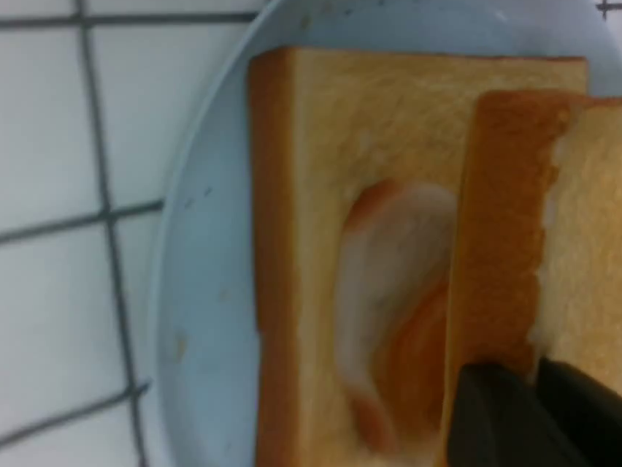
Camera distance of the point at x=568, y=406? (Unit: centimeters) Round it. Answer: 10 cm
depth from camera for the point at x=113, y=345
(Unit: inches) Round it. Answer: 6 in
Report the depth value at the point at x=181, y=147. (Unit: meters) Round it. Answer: 0.15 m
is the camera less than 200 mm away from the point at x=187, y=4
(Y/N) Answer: Y
